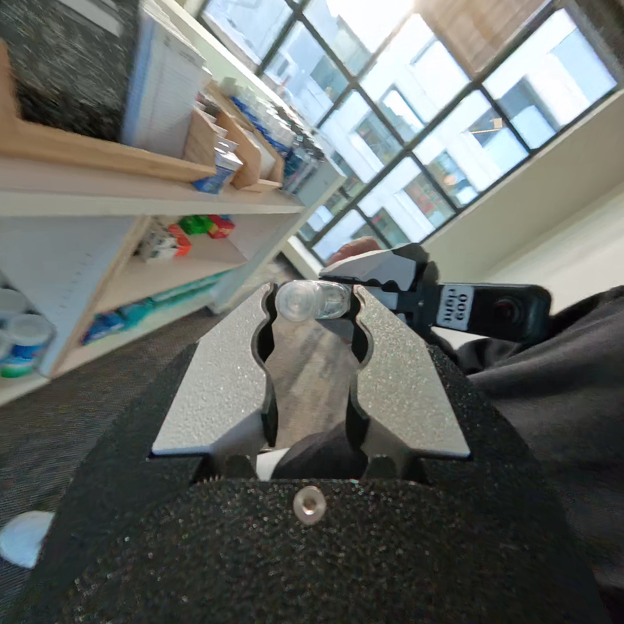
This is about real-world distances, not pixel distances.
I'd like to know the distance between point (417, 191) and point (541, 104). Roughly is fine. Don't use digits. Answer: One hundred three centimetres
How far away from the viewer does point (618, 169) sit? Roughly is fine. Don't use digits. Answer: Two hundred seven centimetres
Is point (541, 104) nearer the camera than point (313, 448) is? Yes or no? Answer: No
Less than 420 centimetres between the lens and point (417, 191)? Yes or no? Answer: Yes
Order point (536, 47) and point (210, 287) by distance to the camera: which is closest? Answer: Point (210, 287)
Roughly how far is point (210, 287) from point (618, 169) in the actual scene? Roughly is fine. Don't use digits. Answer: Three hundred five centimetres
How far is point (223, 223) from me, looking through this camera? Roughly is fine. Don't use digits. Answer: One hundred thirty-six centimetres
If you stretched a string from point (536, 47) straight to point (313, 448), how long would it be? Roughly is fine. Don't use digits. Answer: Three hundred twenty-one centimetres
